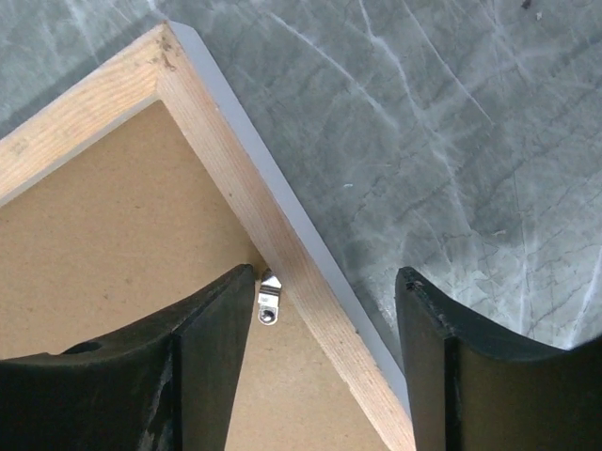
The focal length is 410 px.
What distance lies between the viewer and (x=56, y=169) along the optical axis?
16.5 centimetres

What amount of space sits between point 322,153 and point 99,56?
86mm

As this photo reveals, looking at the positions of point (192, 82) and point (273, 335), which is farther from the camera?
point (273, 335)

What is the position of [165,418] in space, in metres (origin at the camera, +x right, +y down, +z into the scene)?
(-0.025, 0.036, 0.078)

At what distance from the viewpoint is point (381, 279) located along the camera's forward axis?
159 mm

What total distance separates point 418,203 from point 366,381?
0.229ft

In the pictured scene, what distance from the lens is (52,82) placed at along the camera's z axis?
158 millimetres

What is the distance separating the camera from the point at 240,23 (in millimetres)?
139

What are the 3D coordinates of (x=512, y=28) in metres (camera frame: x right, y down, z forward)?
(0.068, -0.063, 0.124)

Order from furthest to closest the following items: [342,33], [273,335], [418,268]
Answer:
[273,335] > [418,268] > [342,33]

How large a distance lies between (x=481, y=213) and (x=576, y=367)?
0.371 ft

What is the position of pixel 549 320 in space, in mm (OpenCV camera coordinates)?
(98, 38, 151)

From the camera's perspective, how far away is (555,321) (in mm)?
151

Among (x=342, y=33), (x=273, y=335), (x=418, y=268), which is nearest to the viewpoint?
(x=342, y=33)

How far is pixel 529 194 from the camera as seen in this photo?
0.453ft

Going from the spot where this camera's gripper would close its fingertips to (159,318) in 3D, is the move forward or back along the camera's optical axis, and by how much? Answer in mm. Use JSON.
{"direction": "back", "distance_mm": 51}

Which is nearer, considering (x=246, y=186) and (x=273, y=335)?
(x=246, y=186)

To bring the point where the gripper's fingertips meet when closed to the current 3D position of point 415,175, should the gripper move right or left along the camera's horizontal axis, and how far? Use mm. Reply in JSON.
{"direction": "right", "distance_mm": 32}

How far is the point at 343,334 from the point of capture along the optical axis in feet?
0.484

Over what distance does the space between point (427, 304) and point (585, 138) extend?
8.7 centimetres

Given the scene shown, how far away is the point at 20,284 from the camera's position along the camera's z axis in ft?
0.614

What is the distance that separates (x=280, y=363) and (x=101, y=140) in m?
0.114

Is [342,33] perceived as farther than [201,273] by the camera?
No

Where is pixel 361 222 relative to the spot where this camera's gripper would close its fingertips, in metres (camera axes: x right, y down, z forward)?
(0.014, -0.019, 0.004)

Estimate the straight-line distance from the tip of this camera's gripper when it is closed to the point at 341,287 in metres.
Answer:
0.008

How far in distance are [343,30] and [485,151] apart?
64 mm

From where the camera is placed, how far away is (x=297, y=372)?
17.8 centimetres
